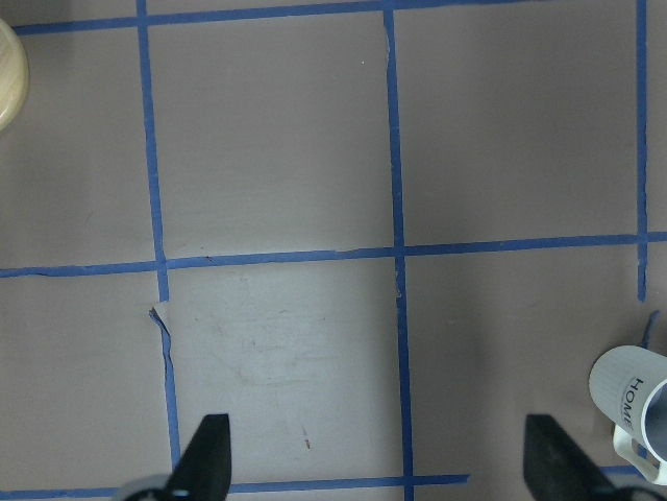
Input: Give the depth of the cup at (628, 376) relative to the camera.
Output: approx. 43.9 cm
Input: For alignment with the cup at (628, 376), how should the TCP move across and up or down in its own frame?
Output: 25.4 cm to the right and 8.5 cm down
